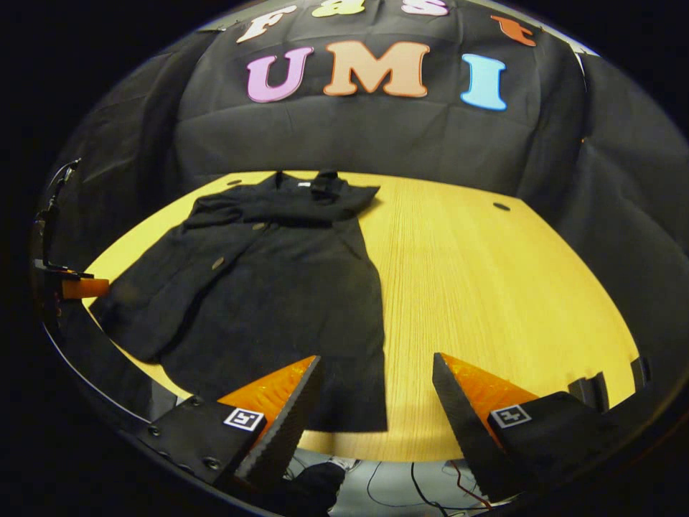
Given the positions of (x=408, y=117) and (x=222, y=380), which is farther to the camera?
(x=408, y=117)

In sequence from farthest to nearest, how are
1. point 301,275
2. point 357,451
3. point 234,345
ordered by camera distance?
point 301,275
point 234,345
point 357,451

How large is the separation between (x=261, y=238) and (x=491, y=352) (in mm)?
362

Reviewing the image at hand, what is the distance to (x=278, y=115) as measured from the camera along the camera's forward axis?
74.6 cm

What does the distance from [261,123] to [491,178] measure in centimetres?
91.0

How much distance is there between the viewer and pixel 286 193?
18.58 inches

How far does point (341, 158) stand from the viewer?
2.641 feet

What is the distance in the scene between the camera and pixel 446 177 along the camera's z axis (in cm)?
74.0

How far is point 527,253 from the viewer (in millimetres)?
354

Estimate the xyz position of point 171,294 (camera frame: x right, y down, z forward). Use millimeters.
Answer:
(-231, 44, 246)

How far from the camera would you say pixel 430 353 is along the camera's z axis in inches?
7.64

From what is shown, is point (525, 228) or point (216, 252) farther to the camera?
point (525, 228)

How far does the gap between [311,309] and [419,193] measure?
1.669 ft

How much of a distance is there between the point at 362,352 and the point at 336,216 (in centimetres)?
28.1

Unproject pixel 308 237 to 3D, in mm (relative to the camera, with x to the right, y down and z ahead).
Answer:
(-57, -39, 372)

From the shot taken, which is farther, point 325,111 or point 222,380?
point 325,111

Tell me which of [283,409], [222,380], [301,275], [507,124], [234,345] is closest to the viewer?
[283,409]

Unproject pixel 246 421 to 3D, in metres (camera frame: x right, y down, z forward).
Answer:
(-0.041, 0.068, 0.063)

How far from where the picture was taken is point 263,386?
0.102 m

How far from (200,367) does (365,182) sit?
2.145 ft

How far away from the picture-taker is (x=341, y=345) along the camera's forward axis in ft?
0.679

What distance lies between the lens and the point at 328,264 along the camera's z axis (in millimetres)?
312

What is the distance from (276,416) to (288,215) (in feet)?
1.207
